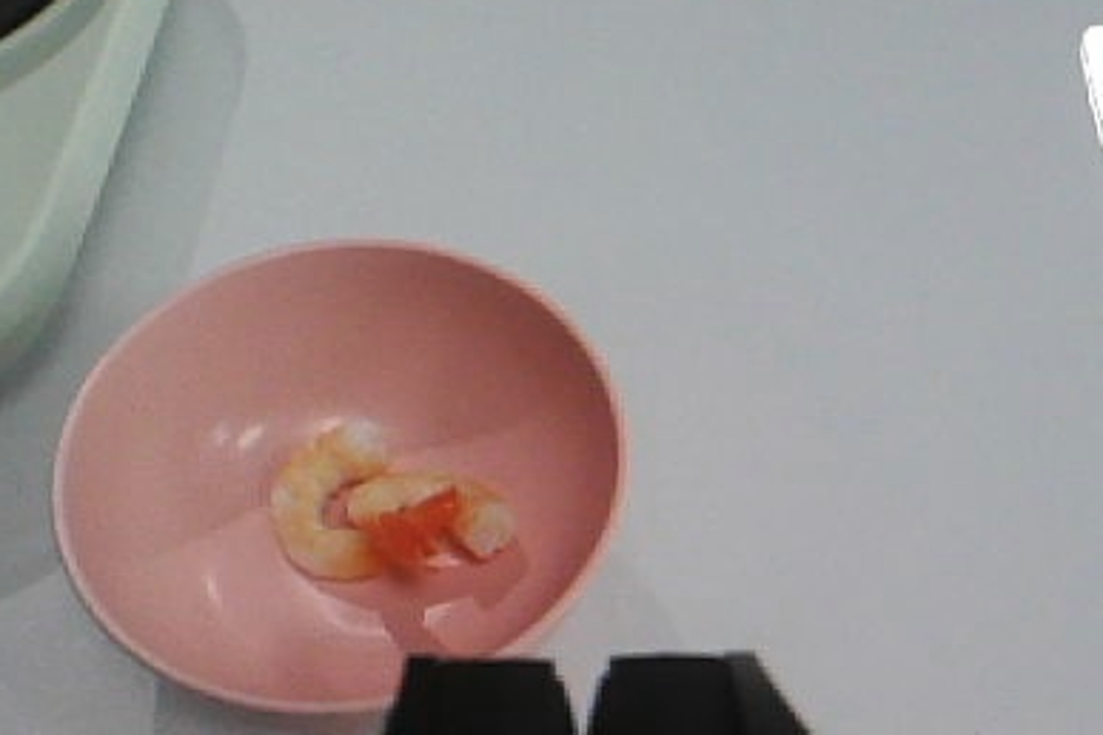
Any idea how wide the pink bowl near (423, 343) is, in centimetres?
Approximately 13.1 cm.

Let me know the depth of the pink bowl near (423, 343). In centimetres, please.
Approximately 38.1 cm.

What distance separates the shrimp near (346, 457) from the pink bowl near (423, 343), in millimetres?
Approximately 37 mm.

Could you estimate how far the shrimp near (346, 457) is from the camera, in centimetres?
Approximately 37.5 cm.

